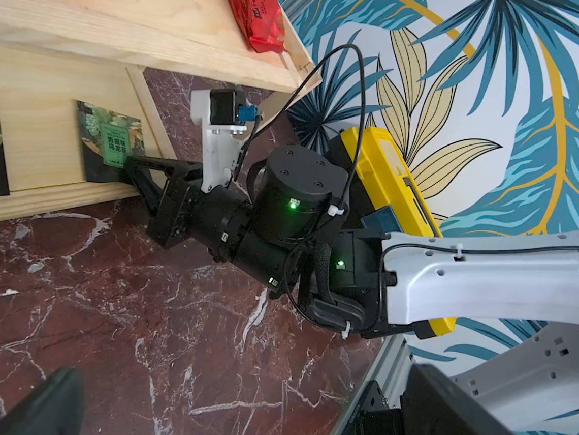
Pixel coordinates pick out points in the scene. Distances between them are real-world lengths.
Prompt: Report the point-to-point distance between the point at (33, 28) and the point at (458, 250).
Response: 31.8 cm.

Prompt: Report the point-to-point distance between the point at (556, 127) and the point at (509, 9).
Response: 21.7 cm.

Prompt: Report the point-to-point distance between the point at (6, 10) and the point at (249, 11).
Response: 18.5 cm.

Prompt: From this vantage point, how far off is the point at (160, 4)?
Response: 19.0 cm.

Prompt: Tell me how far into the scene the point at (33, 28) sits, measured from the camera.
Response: 11.2 cm.

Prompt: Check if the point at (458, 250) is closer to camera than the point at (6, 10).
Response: Nope.

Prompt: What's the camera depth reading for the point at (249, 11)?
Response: 25.6 cm.

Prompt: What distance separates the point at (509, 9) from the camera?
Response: 65.3 cm.

